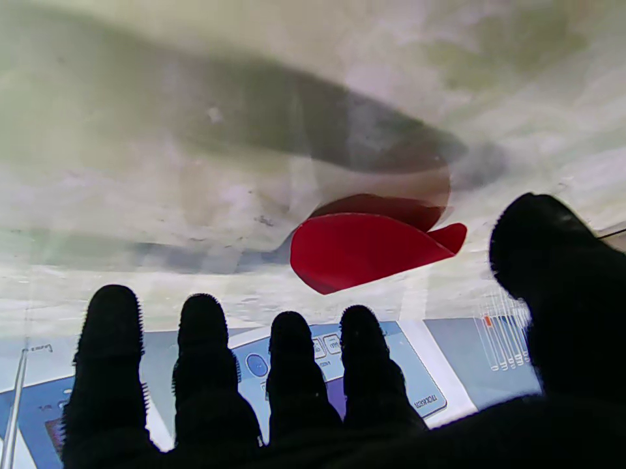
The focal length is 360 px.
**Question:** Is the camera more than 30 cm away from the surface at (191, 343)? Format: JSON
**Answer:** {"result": false}

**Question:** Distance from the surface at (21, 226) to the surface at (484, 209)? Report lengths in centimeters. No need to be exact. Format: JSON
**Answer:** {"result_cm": 18}

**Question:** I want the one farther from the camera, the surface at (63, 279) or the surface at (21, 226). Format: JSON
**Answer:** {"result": "surface at (63, 279)"}

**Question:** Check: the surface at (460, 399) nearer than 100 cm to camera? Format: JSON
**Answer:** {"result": true}

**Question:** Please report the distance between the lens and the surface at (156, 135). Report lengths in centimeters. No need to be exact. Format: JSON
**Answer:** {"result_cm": 8}

